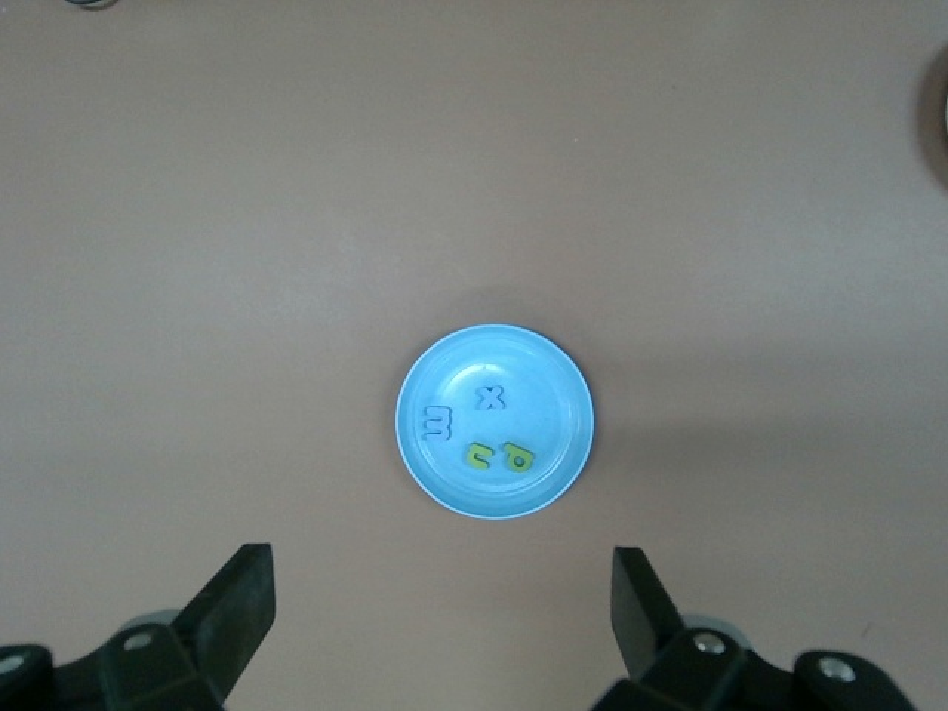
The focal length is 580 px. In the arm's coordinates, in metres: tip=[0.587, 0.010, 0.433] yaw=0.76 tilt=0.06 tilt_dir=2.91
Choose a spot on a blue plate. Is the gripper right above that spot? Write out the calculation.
Blue plate: pixel (495, 403)
Spot straight below the gripper: (483, 405)
Gap right in the image: about 0.013 m
Gap up in the image: about 0.002 m
Image right, in the arm's axes = (cos(yaw), sin(yaw)) = (cos(0.76), sin(0.76)) = (0.725, 0.689)
Image up, in the arm's axes = (-sin(yaw), cos(yaw)) = (-0.689, 0.725)
Move = gap right * image right + gap up * image up = 0.013 * (0.725, 0.689) + 0.002 * (-0.689, 0.725) = (0.008, 0.010) m
Goal = tip + move = (0.587, 0.010) + (0.008, 0.010) = (0.595, 0.020) m
Distance to move = sqrt(0.008^2 + 0.010^2) = 0.013 m
Lined up (within 0.02 m)? 0.013 < 0.02, so yes
